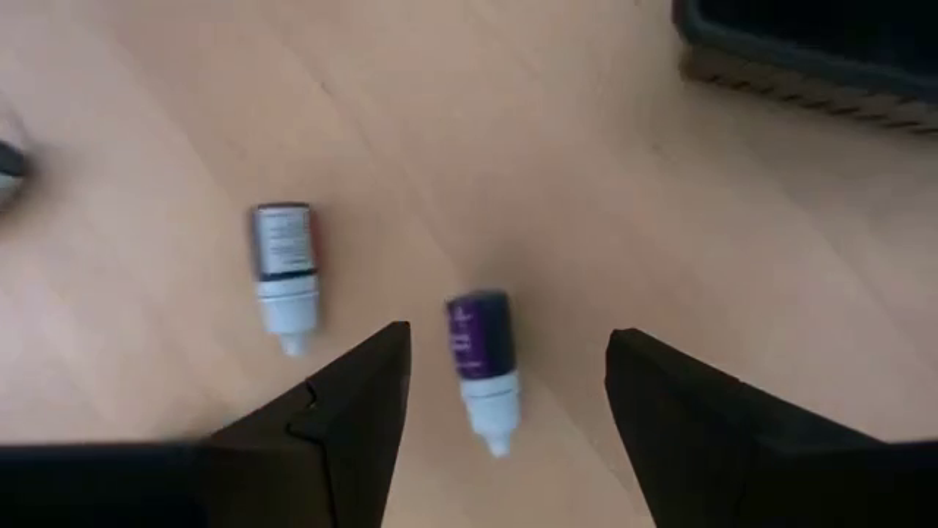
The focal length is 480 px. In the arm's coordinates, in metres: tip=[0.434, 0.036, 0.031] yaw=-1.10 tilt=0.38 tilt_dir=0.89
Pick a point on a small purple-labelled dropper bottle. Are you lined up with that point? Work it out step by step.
Small purple-labelled dropper bottle: at (482, 357)
Going straight down, the gripper lands at: (521, 317)
Gap right in the picture ≈ -0.009 m
Gap up in the picture ≈ -0.010 m
Picture right, in the arm's axes = (cos(yaw), sin(yaw)) = (cos(-1.10), sin(-1.10)) = (0.454, -0.891)
Picture up, in the arm's axes = (-sin(yaw), cos(yaw)) = (0.891, 0.454)
Move = gap right × picture right + gap up × picture up = -0.009 × (0.454, -0.891) + (-0.010) × (0.891, 0.454) = (-0.013, 0.003) m
New position = tip + move = (0.434, 0.036) + (-0.013, 0.003) = (0.421, 0.039) m
Length of the move = √((-0.013)² + 0.003²) = 0.013 m
Lined up (within 0.02 m)? 0.013 < 0.02, so yes
